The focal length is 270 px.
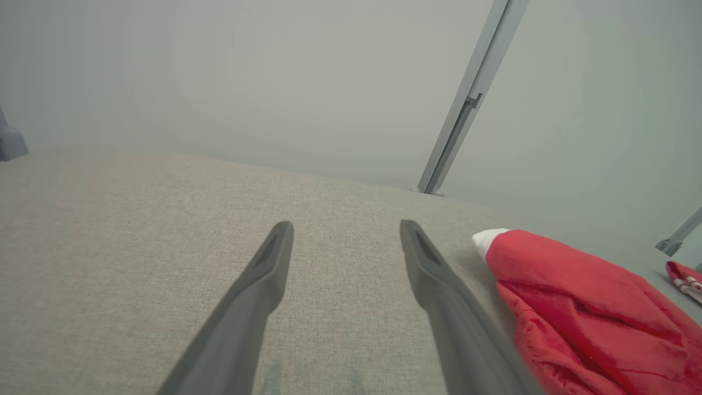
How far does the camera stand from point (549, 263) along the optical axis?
20.9 cm

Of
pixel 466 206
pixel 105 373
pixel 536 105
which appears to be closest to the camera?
pixel 105 373

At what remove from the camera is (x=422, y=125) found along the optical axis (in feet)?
2.075

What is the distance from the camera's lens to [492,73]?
58.8cm

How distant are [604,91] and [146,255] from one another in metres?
0.929

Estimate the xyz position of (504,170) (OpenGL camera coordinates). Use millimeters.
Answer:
(416, 108, -729)

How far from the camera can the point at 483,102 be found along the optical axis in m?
0.624

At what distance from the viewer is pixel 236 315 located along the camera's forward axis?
2.54 inches

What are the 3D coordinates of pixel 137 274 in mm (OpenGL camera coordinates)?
(-149, -44, -182)

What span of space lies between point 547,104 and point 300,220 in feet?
2.247

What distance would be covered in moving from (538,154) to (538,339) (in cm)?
68.5

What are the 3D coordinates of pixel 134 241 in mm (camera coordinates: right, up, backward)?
(-170, -24, -205)

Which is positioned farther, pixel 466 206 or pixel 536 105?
pixel 536 105

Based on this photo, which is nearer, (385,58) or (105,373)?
(105,373)

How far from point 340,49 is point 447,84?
243mm

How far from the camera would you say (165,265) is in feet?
0.631

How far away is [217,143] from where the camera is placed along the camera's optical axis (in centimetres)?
59.6

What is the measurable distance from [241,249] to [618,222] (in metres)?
1.173

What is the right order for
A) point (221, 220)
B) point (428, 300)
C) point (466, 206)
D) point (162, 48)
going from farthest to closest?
point (162, 48) > point (466, 206) > point (221, 220) > point (428, 300)

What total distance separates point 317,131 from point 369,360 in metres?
0.526

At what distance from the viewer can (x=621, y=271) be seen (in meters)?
0.201

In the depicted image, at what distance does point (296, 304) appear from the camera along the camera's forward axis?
7.48 inches

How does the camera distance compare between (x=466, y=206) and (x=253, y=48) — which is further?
(x=253, y=48)
